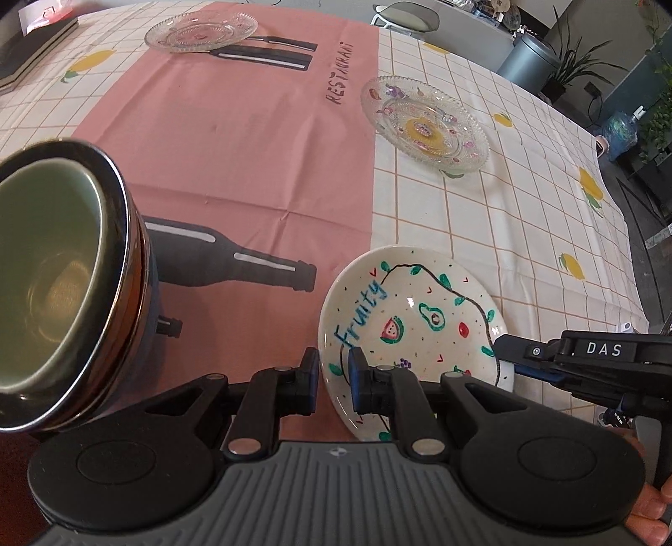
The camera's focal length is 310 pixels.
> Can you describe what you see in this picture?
Your black gripper is over a table with a pink and checkered covering, where there are a painted white plate, two clear patterned plates and a stack of bowls on the left.
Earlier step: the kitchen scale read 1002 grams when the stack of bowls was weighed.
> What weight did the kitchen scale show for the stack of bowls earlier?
The kitchen scale showed 1002 grams.
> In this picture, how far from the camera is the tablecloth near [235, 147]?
22.5 cm
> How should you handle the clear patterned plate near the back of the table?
Grip it gently by the rim and set it down softly, as it could crack or chip if dropped.
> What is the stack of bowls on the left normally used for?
Bowls like these are normally used for holding or serving food.
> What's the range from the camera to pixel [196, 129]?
22.2 cm
